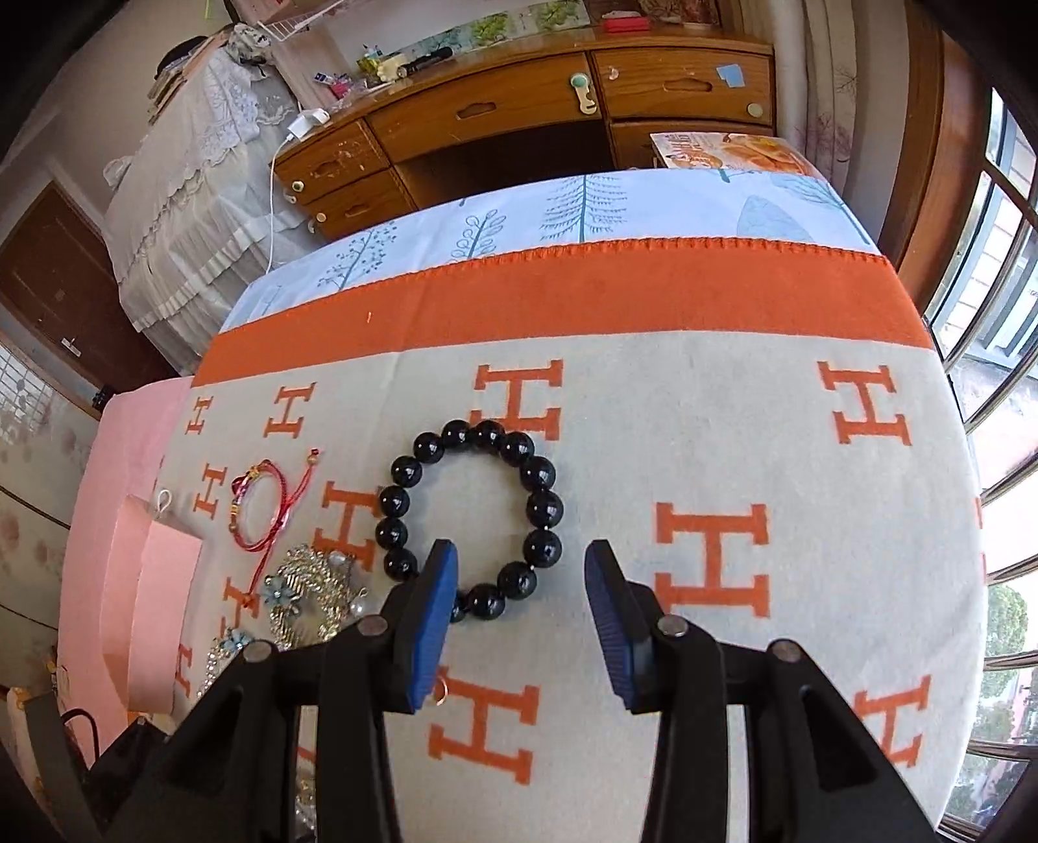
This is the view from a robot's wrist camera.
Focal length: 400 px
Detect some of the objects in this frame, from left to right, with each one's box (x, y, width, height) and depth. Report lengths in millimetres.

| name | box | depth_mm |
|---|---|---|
| red string bracelet | [228, 449, 91, 150] | 225 |
| black bead bracelet | [376, 420, 188, 203] | 145 |
| orange magazine | [651, 132, 172, 46] | 398 |

